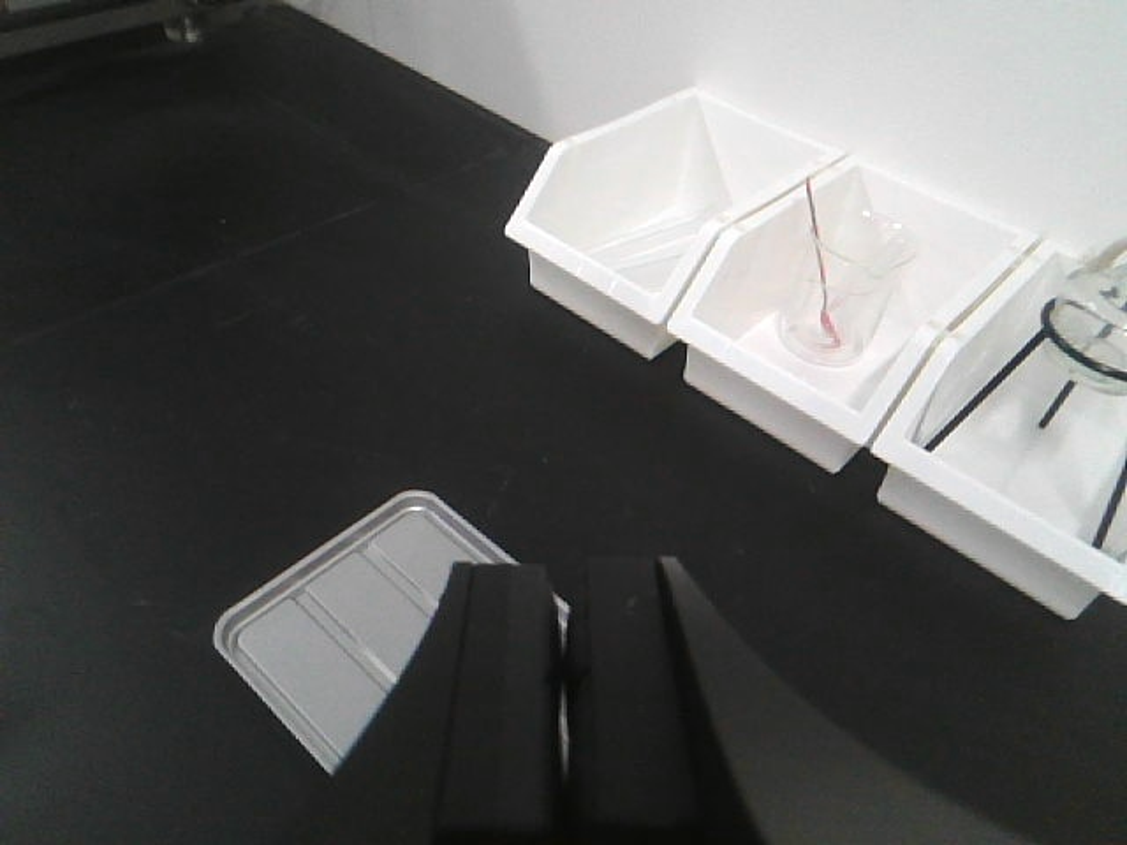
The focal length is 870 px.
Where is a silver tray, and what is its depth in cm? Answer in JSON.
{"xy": [337, 618], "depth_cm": 46.6}
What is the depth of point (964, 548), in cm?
54.5
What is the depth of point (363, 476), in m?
0.547
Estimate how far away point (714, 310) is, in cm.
60.9
